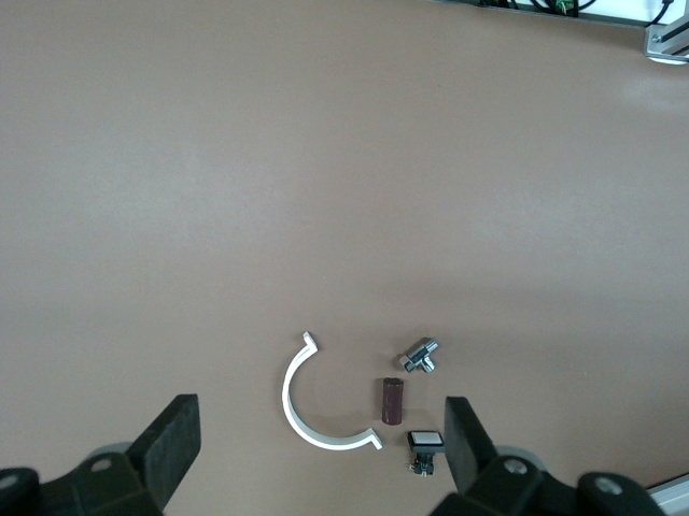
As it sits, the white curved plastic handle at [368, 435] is 23 millimetres tall.
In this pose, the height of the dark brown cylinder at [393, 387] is 25 millimetres.
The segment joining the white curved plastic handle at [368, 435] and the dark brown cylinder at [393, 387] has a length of 83 millimetres.
